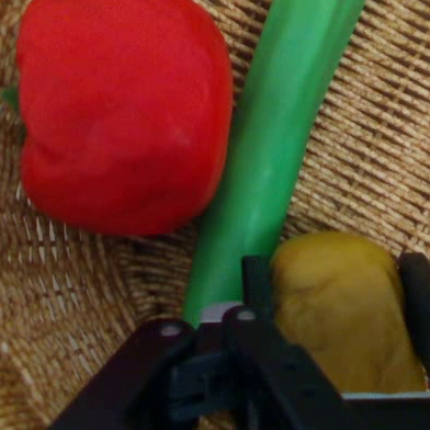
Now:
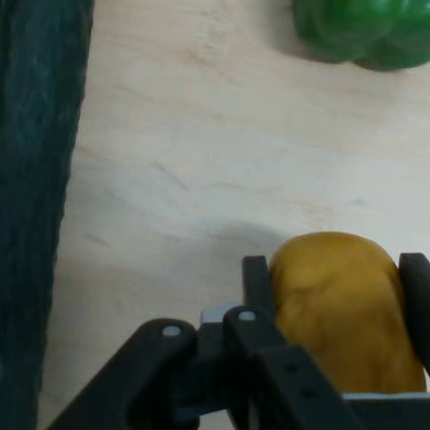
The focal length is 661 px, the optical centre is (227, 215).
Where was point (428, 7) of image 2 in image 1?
out of view
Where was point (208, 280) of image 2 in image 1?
out of view
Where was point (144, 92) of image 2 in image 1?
out of view
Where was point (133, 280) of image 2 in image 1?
out of view
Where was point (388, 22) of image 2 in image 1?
out of view
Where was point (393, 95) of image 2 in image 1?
out of view
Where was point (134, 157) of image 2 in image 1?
out of view
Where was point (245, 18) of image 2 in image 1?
out of view
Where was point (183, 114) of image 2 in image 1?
out of view
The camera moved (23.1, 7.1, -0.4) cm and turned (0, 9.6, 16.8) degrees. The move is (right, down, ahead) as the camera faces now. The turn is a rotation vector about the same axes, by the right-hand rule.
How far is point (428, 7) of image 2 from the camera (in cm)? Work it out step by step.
Match in image 1: out of view, so can't triangulate
Depth by eye ≈ 23.4 cm
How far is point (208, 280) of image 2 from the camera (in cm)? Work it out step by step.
Match in image 1: out of view, so can't triangulate
Depth by eye ≈ 25.4 cm
